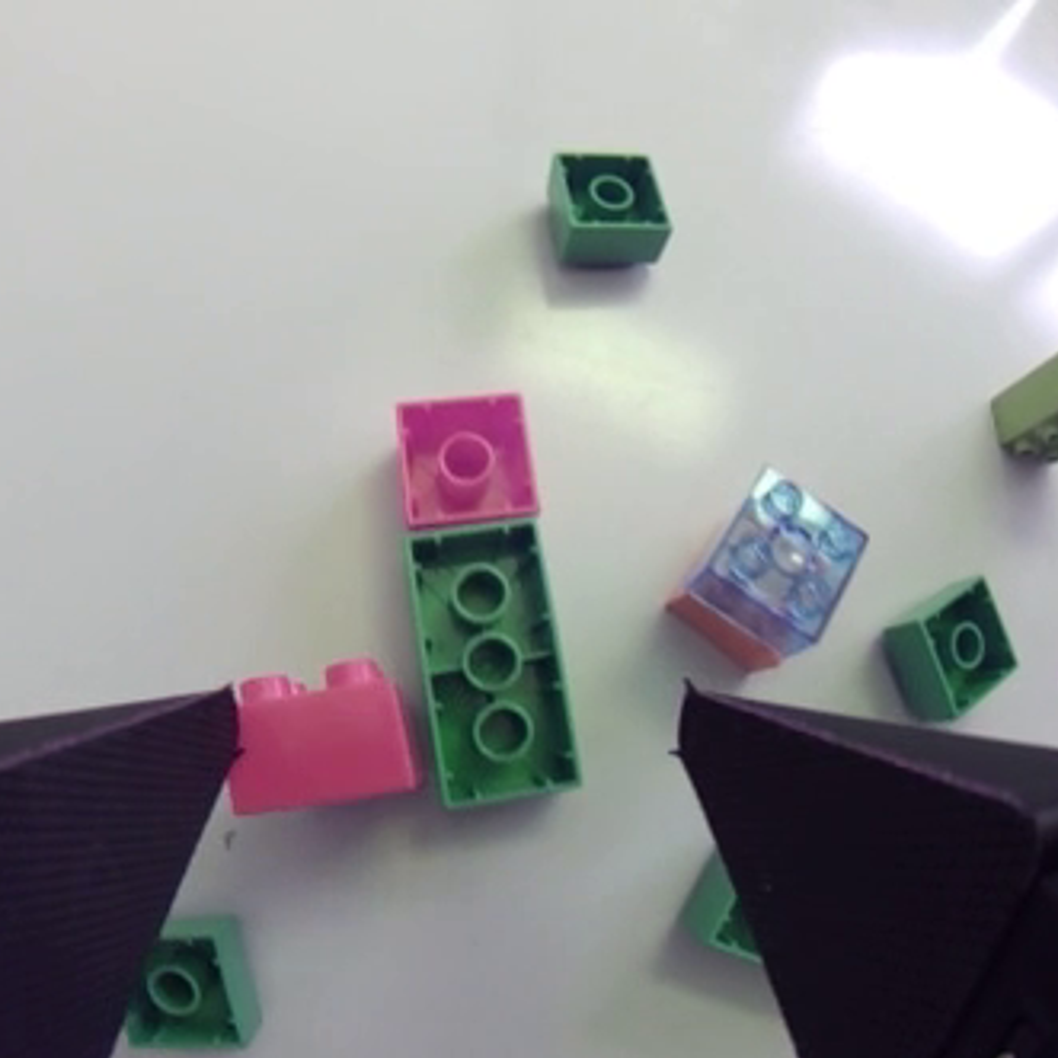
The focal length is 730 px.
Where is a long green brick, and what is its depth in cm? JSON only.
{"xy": [503, 746], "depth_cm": 15.8}
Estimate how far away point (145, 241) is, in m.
0.211
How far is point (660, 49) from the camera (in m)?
0.245
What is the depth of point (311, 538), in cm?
18.7
